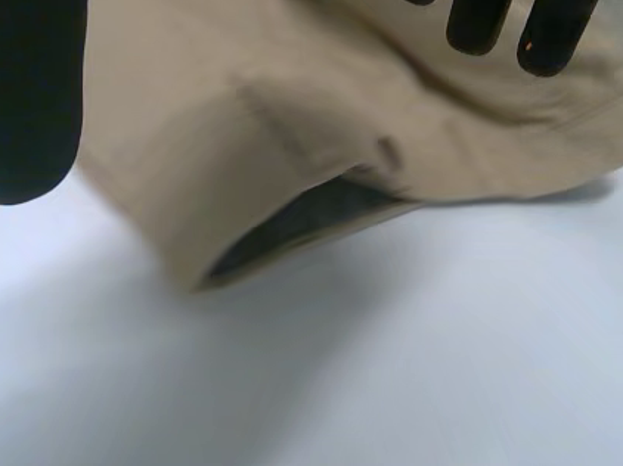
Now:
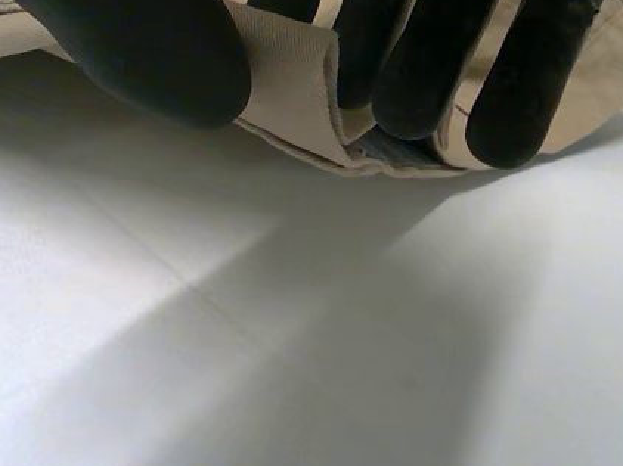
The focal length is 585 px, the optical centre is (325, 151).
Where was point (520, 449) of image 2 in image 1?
[435, 454]
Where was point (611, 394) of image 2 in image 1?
[516, 432]
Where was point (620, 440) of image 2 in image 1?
out of view
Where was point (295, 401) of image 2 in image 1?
[283, 377]
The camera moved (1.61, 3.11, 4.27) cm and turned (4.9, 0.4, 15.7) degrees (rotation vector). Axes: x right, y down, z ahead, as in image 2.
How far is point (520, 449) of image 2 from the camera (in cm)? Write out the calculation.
In image 1: (435, 454)
Lens distortion: small
With the camera's turn undone = (435, 454) rotated by (-4.9, -0.4, -15.7) degrees = (524, 476)
Shift in y = 476 − 449 = 27 px
Pixels from centre = 476 − 151 = 325 px
Depth = (focal length × move down − pixels from centre × move ahead) ÷ shift = (585 × 3.11 − 325 × 4.27) ÷ 27 = (1819.35 − 1387.75) ÷ 27 = 431.6 ÷ 27 = 16.0 cm
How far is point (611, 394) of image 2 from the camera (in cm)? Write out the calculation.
In image 1: (516, 432)
Lens distortion: small
With the camera's turn undone = (516, 432) rotated by (-4.9, -0.4, -15.7) degrees = (598, 429)
Shift in y = 429 − 394 = 35 px
Pixels from centre = 429 − 151 = 278 px
Depth = (focal length × move down − pixels from centre × move ahead) ÷ shift = (585 × 3.11 − 278 × 4.27) ÷ 35 = (1819.35 − 1187.06) ÷ 35 = 632.29 ÷ 35 = 18.1 cm
